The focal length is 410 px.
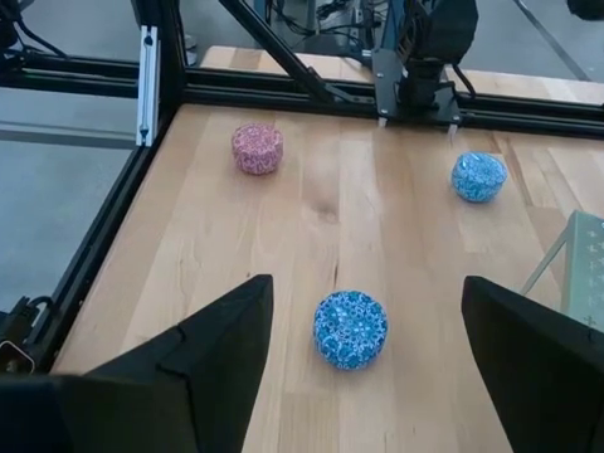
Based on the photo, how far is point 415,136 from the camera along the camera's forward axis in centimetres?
58.0

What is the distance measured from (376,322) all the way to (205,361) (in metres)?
0.286

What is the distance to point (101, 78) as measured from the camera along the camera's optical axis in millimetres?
611

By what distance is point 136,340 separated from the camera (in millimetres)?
363

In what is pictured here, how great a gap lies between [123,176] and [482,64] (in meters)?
2.660

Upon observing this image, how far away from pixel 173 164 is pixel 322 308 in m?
0.288

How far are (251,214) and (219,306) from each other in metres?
0.384

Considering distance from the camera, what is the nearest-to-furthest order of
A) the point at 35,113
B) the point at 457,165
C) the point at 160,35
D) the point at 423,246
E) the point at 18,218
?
the point at 423,246 < the point at 457,165 < the point at 160,35 < the point at 18,218 < the point at 35,113

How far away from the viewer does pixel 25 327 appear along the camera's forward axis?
0.337m

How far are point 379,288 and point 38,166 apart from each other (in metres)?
1.755

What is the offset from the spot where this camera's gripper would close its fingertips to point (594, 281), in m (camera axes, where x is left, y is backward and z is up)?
(-0.170, -0.141, -0.018)

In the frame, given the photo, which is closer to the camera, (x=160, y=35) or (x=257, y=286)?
(x=257, y=286)

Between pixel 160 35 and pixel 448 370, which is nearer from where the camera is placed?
pixel 448 370

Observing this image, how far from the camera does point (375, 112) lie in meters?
0.593

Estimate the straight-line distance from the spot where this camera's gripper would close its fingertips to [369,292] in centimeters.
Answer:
30.0

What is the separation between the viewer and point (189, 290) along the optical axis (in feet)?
1.306

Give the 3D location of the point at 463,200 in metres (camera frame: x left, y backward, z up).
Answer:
(-0.202, -0.494, 0.032)

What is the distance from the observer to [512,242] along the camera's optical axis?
45.1 cm

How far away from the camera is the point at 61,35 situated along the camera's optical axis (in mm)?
2418

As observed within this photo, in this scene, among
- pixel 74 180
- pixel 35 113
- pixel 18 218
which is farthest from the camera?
pixel 35 113

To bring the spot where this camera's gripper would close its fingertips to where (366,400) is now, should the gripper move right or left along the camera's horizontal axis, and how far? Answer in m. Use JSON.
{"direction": "right", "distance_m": 0.034}

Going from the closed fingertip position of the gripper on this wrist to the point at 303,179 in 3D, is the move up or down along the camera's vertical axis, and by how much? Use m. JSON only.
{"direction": "up", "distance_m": 0.076}

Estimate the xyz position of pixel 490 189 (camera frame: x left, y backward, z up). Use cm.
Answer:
(-22.5, -47.0, 4.4)

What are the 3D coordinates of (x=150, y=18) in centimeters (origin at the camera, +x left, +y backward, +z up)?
(18.9, -52.4, 26.1)

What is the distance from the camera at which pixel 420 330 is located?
0.374m

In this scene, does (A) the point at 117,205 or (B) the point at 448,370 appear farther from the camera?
(A) the point at 117,205

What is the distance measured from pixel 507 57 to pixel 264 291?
3.138m
